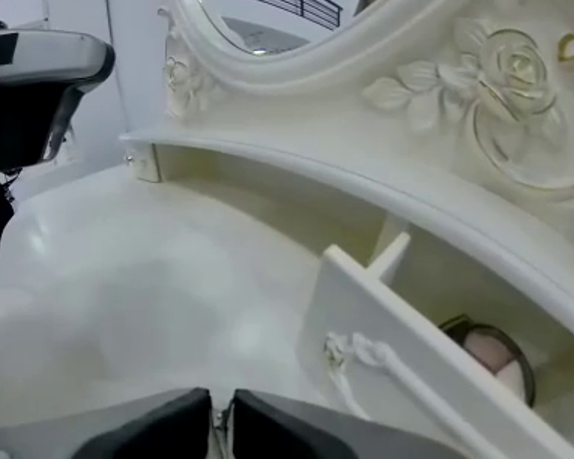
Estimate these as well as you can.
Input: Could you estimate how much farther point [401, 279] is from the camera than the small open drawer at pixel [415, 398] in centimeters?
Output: 7.7 centimeters
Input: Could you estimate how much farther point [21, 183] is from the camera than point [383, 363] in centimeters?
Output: 51.7 centimeters
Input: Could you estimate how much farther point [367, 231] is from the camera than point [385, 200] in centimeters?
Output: 14.5 centimeters
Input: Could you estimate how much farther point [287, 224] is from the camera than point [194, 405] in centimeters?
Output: 20.0 centimeters
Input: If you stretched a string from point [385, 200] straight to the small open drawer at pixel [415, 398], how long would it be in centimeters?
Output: 9.4 centimeters
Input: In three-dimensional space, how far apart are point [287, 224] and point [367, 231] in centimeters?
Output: 9.2 centimeters
